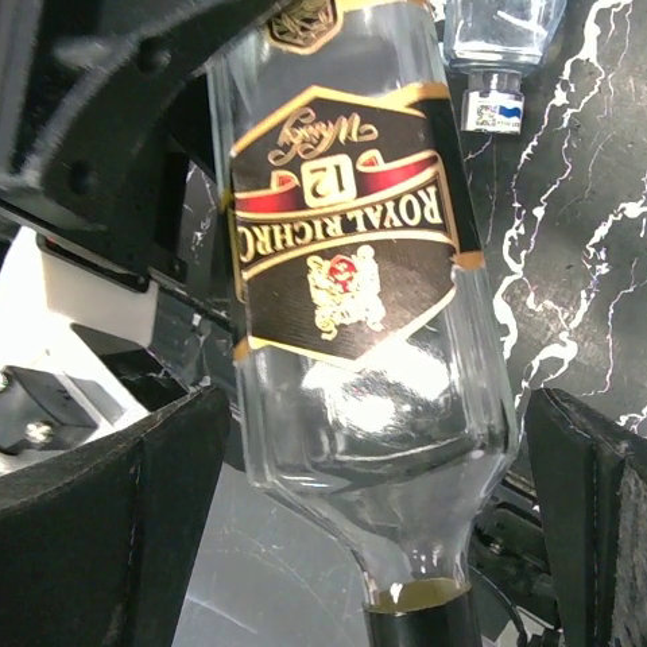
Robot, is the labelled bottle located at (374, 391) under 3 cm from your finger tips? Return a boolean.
true
